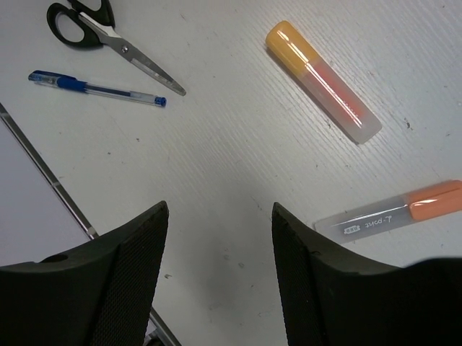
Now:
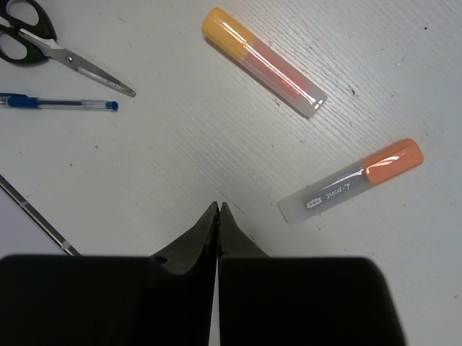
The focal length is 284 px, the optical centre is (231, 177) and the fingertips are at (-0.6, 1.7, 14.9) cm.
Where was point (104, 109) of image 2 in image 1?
[152, 104]
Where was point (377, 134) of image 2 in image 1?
[425, 170]
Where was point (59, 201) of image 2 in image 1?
[91, 187]
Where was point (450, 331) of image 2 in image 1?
out of view
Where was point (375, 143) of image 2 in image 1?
[421, 179]
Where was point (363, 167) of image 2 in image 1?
[408, 202]
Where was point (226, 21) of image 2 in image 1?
[291, 37]
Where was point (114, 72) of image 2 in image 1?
[168, 68]
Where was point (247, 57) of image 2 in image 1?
[308, 75]
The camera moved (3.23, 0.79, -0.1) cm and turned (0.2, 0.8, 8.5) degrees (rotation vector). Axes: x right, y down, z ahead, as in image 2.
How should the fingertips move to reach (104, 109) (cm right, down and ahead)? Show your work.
Same point in image 1: (152, 104)
Lens distortion: small
Corrected for the turn = (152, 104) rotated by (-0.2, -0.8, -8.5) degrees = (138, 118)
Parallax in x = 138 - 104 = 34 px
Pixels from centre = 138 - 231 = -93 px
Depth = (focal length * move right - pixels from centre * move ahead) / parallax = (284 * 3.23 - (-93) * (-0.1)) / 34 = (917.32 - 9.3) / 34 = 908.02 / 34 = 26.7 cm
Right of the camera = (x - centre x) * depth / focal length = (104 - 231) * 26.7 / 284 = -11.9 cm
Down from the camera = (y - centre y) * depth / focal length = (109 - 177) * 26.7 / 284 = -6.4 cm
Offset = (right, down, depth) - fingertips = (-11.9, -6.4, 26.7) - (-0.6, 1.7, 14.9) = (-11.3, -8.1, 11.8) cm
Between the fingers? no
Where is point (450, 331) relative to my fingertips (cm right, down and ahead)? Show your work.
Same point in image 1: out of view, so can't triangulate
Depth by eye ~ 23.8 cm
Right of the camera ~ 18.6 cm
Down from the camera ~ 13.1 cm
Offset = (right, down, depth) - fingertips = (18.6, 13.1, 23.8) - (-0.6, 1.7, 14.9) = (19.2, 11.4, 8.9) cm
Between the fingers? no
